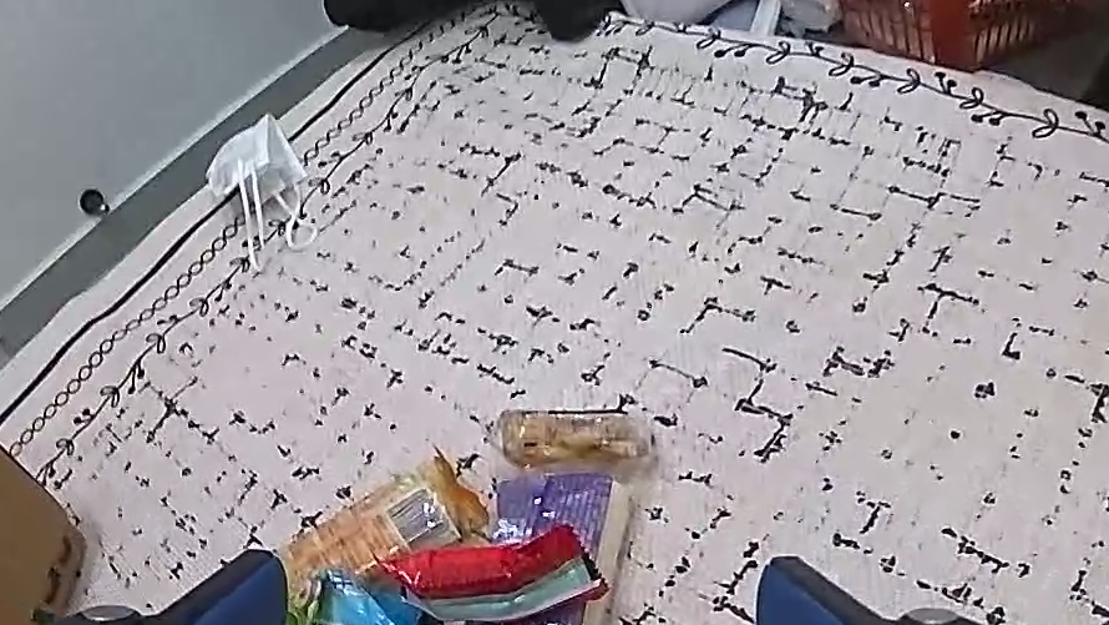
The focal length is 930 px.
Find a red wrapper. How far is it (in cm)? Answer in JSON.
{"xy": [449, 570], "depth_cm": 29.8}
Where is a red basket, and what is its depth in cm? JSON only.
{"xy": [955, 8], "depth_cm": 45.1}
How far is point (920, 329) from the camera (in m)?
0.358
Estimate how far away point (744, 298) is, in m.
0.405
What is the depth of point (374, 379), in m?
0.446
